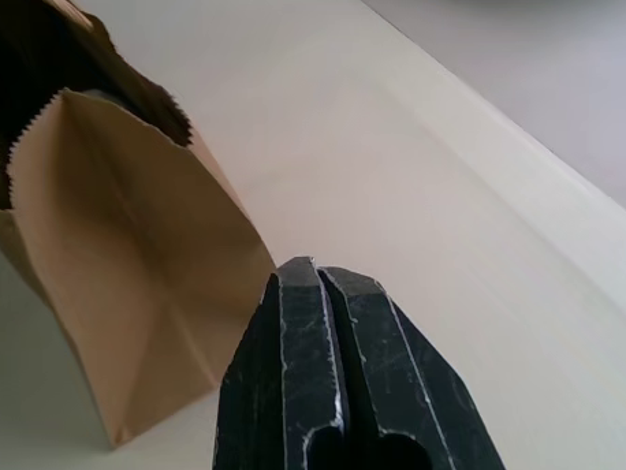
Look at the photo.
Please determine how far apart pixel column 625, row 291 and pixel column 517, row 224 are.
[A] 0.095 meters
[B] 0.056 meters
B
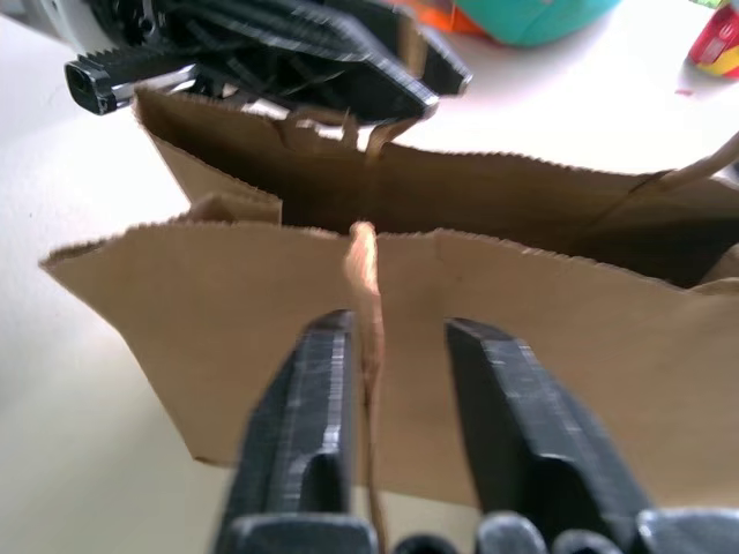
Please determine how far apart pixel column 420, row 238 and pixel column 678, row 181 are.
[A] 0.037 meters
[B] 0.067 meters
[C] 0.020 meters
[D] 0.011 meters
B
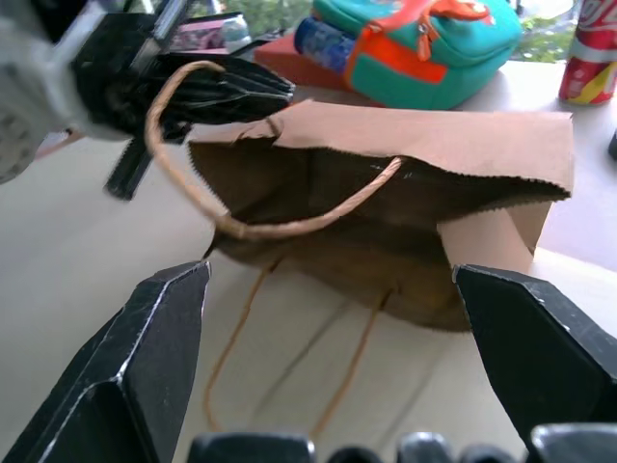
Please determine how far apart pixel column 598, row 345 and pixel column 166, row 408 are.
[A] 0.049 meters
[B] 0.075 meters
B
